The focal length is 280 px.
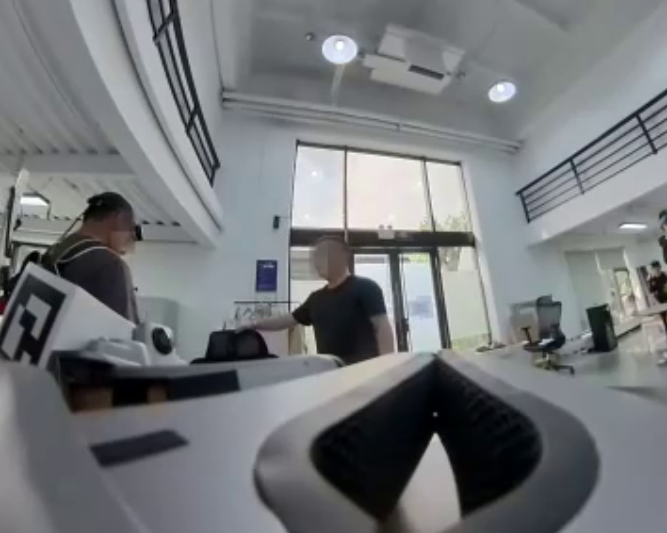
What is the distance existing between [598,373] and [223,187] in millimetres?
5032

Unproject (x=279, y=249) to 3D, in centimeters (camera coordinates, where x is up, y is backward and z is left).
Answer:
(20.0, -370.6, 66.4)

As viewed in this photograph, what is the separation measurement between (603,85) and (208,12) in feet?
17.039

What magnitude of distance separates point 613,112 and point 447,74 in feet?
7.998

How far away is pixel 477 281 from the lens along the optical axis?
13.284ft

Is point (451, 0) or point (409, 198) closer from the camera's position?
point (451, 0)

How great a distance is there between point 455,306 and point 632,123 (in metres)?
3.630

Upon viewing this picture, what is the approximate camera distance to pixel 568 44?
2438 mm

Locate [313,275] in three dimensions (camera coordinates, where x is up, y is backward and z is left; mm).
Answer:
(-121, -3827, 253)

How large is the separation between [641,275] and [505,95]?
4381mm

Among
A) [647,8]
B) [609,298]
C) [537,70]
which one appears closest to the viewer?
[647,8]

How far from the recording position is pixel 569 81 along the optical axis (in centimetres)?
274.9

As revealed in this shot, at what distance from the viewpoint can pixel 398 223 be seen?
160.91 inches

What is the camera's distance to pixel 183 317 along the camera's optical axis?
11.258 ft

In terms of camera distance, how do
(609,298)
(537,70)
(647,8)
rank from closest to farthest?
(647,8) → (537,70) → (609,298)

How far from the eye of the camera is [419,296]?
404.6cm

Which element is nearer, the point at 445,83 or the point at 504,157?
the point at 445,83

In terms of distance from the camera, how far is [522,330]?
319.4 cm

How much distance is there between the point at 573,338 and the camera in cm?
369.5

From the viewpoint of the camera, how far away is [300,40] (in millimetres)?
3427

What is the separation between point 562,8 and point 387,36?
258.7cm

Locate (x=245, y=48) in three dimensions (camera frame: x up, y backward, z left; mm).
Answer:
(2921, -3479, 1460)

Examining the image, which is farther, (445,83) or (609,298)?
(609,298)
